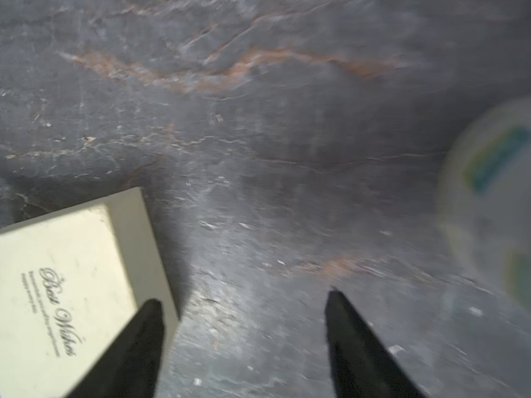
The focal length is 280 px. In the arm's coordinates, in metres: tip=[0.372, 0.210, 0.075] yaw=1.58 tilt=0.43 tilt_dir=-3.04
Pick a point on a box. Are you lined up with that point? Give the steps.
Box: pixel (58, 302)
Going straight down, the gripper lands at: (246, 254)
Offset right in the image ≈ -0.084 m
Offset up in the image ≈ -0.010 m
Image right, in the arm's axes = (cos(yaw), sin(yaw)) = (cos(1.58), sin(1.58)) = (-0.009, 1.000)
Image up, in the arm's axes = (-sin(yaw), cos(yaw)) = (-1.000, -0.009)
Move = offset right * image right + offset up * image up = -0.084 * (-0.009, 1.000) + (-0.010) * (-1.000, -0.009) = (0.011, -0.084) m
Target = tip + move = (0.372, 0.210) + (0.011, -0.084) = (0.383, 0.126) m
Distance to move = sqrt(0.011^2 + (-0.084)^2) = 0.085 m
Lined up (within 0.02 m)? 0.085 >= 0.02, so no
